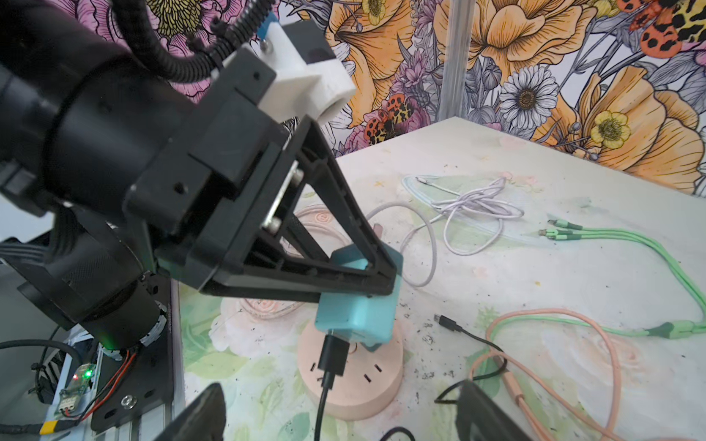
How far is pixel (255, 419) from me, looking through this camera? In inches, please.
9.8 inches.
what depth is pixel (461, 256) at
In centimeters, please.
It's about 38.3 centimeters away.
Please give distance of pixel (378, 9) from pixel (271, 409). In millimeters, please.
The distance is about 691 millimeters.
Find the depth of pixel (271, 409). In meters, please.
Roughly 0.254 meters.
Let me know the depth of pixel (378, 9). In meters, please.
Depth: 0.615 meters.
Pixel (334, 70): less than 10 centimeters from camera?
No
